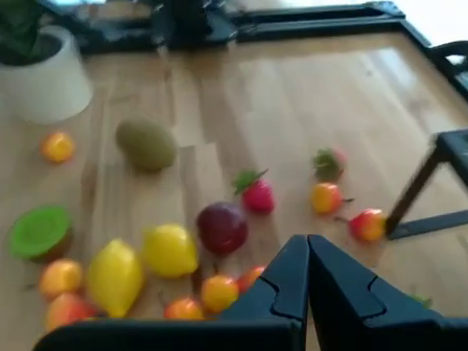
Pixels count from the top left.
Of the two, the dark-red plum and the kiwi, which is closest to the camera? Answer in a sentence. Answer: Between the dark-red plum and the kiwi, the one closer to the camera is the dark-red plum.
How wide is the kiwi where the fingers would close on it? Tell me briefly. Answer: The true width of the kiwi is 5.5 cm.
